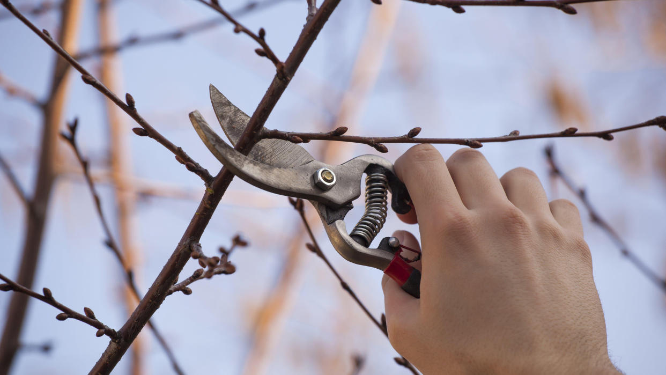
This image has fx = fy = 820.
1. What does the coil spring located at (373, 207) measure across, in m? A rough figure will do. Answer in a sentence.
The physical width of the coil spring located at (373, 207) comes out to 0.01 m.
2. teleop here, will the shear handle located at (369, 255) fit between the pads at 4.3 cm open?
yes
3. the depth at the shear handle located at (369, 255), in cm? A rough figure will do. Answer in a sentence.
The camera sees the shear handle located at (369, 255) at a depth of 38 cm.
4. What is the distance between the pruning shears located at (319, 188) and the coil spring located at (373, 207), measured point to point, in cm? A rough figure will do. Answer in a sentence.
The Euclidean distance from the pruning shears located at (319, 188) to the coil spring located at (373, 207) measures 3 cm.
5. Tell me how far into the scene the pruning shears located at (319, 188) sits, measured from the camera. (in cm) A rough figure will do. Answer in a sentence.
The pruning shears located at (319, 188) sits 39 cm from the camera.
